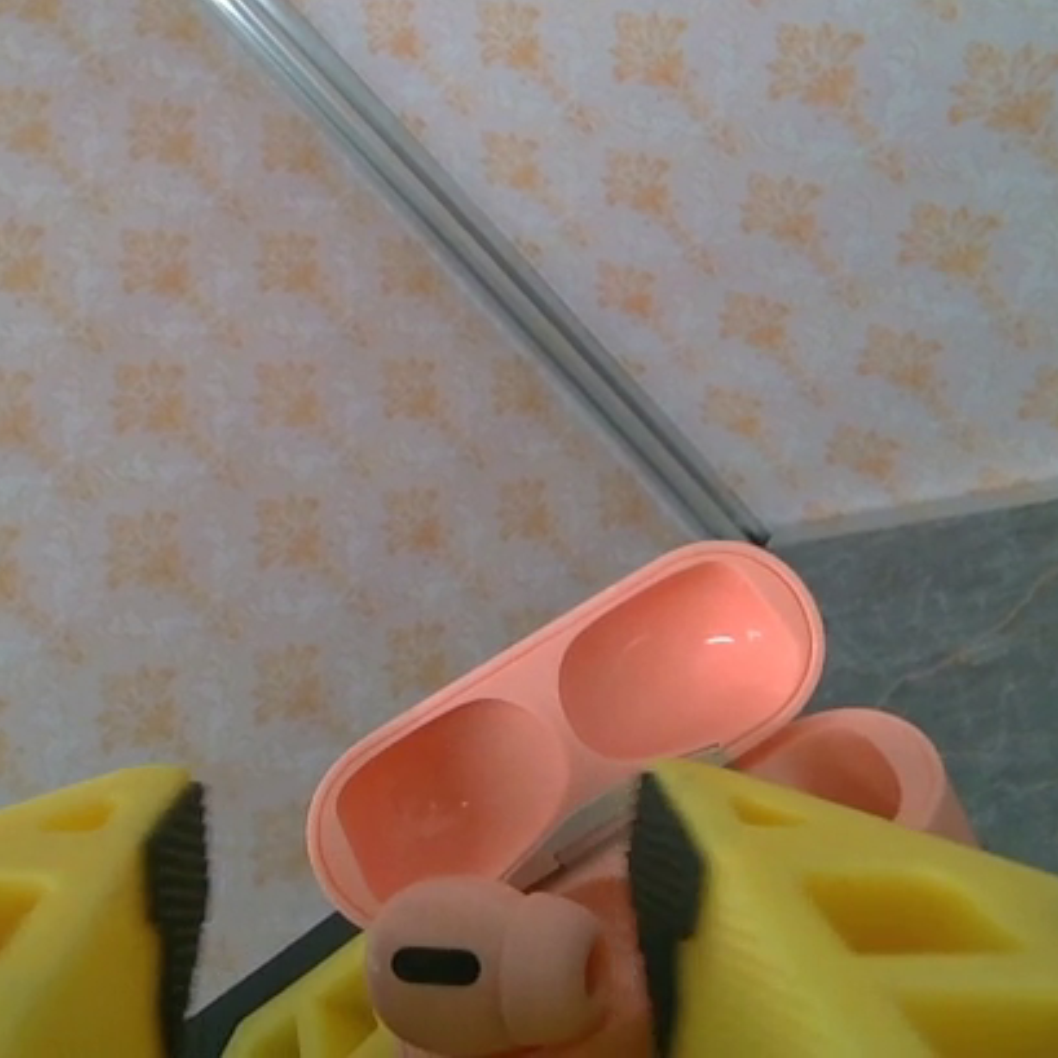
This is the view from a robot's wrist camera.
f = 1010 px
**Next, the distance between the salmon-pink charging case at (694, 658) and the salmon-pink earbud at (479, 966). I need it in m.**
Roughly 0.038 m

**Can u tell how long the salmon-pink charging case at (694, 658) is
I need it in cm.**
Roughly 6.1 cm

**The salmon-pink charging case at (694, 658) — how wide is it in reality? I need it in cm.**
Roughly 2.0 cm

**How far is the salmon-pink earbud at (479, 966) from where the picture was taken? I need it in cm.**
Roughly 9.3 cm

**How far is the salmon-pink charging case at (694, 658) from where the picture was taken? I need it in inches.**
Roughly 4.3 in

